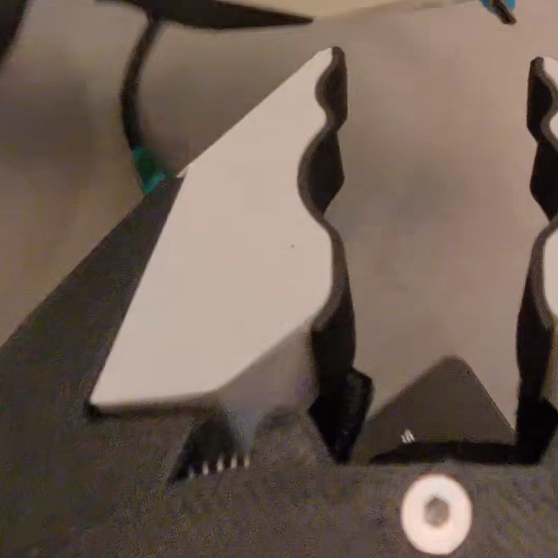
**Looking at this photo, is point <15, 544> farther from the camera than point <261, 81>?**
No.

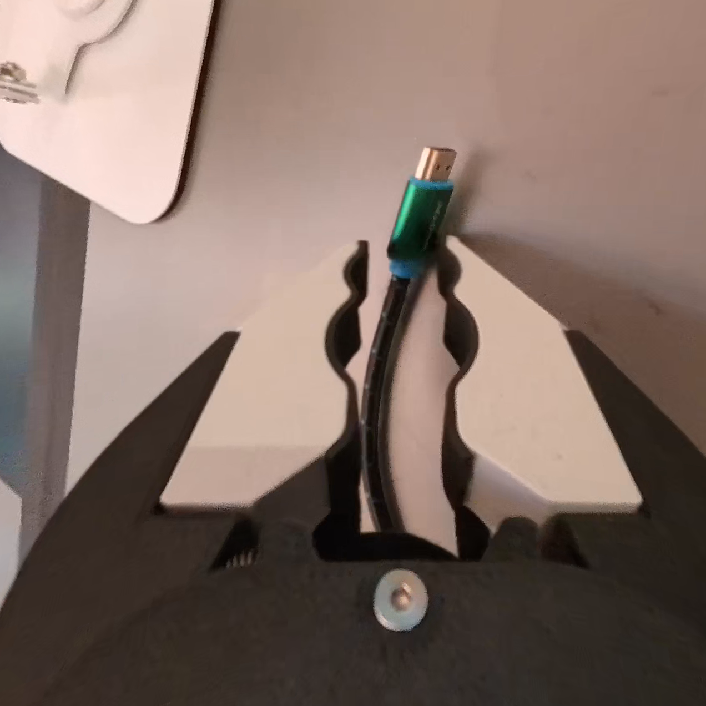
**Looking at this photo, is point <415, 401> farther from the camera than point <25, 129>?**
No.

